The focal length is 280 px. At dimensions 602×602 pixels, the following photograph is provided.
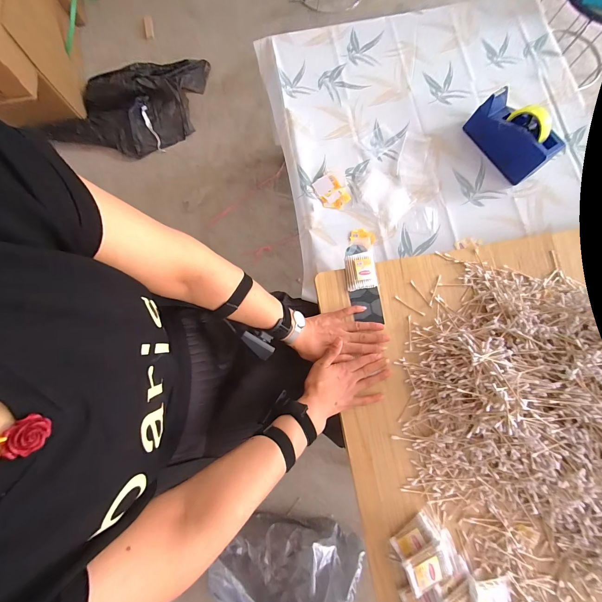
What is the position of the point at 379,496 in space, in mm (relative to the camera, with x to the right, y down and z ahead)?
(145, 361, 514)

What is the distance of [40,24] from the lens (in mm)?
1151

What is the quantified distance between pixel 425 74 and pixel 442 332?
71.7cm

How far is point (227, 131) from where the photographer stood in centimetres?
132.5

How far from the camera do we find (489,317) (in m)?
0.55

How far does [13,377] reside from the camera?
0.536 feet

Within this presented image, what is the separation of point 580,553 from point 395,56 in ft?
3.88

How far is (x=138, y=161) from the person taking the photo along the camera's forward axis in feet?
4.09

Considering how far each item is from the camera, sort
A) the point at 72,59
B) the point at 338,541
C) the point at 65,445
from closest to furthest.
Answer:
the point at 65,445
the point at 338,541
the point at 72,59

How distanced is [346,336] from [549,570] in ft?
1.80

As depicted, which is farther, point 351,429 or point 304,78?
point 304,78

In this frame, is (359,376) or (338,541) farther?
(338,541)

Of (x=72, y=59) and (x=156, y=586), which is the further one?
(x=72, y=59)

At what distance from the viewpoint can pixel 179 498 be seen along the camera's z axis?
12.24 inches

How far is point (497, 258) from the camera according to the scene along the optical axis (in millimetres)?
615

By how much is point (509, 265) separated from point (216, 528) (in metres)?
0.70

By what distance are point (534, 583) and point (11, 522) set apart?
760 millimetres

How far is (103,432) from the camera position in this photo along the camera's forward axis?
0.689ft

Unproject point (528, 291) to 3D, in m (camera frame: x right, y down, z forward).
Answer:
(0.466, -0.019, 0.567)

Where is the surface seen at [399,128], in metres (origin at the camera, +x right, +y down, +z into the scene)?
(0.259, -0.453, 0.729)

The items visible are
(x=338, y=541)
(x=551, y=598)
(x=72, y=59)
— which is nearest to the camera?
(x=551, y=598)

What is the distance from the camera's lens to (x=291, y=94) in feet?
2.44

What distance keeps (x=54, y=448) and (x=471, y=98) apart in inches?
41.98
